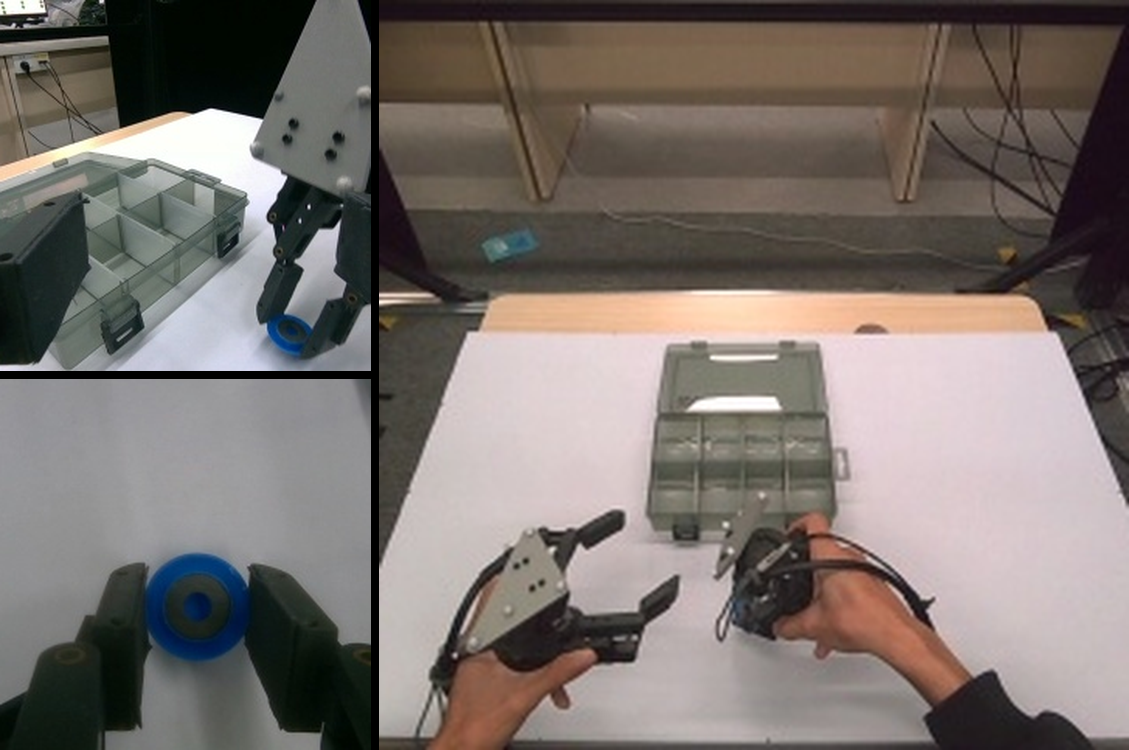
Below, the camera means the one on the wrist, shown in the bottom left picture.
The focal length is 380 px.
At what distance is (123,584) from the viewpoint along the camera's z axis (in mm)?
85

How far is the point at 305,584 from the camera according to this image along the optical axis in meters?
0.123

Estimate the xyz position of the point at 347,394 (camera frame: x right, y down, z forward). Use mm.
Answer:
(55, -58, 133)

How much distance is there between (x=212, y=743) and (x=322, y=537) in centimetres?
7.3

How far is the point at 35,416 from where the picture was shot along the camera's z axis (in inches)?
4.96

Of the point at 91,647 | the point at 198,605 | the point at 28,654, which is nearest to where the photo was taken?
the point at 91,647

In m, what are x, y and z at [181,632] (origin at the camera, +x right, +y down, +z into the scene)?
(-0.001, 0.015, 0.086)

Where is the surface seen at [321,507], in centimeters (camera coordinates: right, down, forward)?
(4.4, -1.8, 12.7)

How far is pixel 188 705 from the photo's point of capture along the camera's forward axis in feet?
0.380

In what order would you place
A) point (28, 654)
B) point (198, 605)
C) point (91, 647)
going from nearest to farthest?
point (91, 647) < point (198, 605) < point (28, 654)

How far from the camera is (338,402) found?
13.2 centimetres

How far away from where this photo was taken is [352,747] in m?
0.063

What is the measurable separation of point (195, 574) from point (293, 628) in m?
0.026

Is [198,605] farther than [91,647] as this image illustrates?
Yes

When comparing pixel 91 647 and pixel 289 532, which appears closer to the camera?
pixel 91 647

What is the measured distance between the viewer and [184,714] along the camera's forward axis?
11.5 centimetres

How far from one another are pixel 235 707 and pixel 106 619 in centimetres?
6.5

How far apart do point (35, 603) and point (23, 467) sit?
4.6 cm

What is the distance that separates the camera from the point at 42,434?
125mm

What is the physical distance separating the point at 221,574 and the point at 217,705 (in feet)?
0.165

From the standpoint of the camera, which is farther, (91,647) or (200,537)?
(200,537)

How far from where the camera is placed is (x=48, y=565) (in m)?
0.120

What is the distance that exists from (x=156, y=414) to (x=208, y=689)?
91 millimetres
